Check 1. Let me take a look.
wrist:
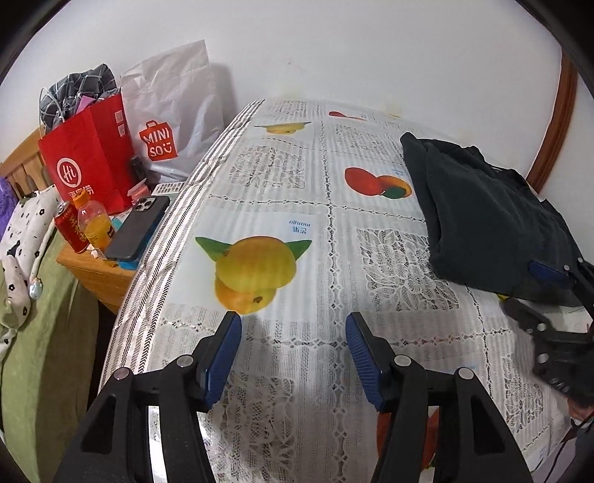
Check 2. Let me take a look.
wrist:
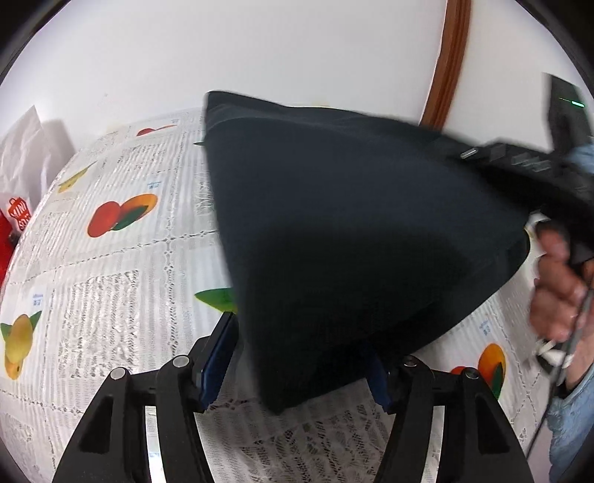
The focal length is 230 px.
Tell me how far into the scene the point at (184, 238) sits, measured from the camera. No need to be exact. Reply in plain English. As far as I can tell, the point at (184, 238) is 17 cm from the camera.
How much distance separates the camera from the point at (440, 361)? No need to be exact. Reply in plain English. The scene depth at the point at (440, 361) is 14 cm.
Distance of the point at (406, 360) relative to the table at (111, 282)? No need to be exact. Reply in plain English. The distance separating the table at (111, 282) and the point at (406, 360) is roughly 20 cm.
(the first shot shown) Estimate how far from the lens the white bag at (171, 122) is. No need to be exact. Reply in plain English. The distance between the camera and the white bag at (171, 122) comes out to 34 cm.
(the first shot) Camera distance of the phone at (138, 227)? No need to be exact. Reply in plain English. The phone at (138, 227) lies at roughly 29 cm from the camera.
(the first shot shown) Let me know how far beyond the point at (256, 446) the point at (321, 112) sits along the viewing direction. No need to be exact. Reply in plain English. From the camera, the point at (321, 112) is more distant than the point at (256, 446) by 29 cm.
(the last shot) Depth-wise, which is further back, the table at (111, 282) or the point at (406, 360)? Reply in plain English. Between the point at (406, 360) and the table at (111, 282), the one that lies farther from the camera is the table at (111, 282).
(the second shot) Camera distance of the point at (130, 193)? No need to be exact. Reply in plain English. The range from the camera to the point at (130, 193) is 19 cm.
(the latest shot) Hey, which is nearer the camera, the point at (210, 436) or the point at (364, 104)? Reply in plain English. Of the point at (210, 436) and the point at (364, 104), the one in front from the camera's view is the point at (210, 436).
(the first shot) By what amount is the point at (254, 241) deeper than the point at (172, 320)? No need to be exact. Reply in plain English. Measured from the camera, the point at (254, 241) sits behind the point at (172, 320) by 4 cm.
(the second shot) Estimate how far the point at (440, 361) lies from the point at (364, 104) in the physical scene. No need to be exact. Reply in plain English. The distance from the point at (364, 104) to the point at (440, 361) is 61 cm.
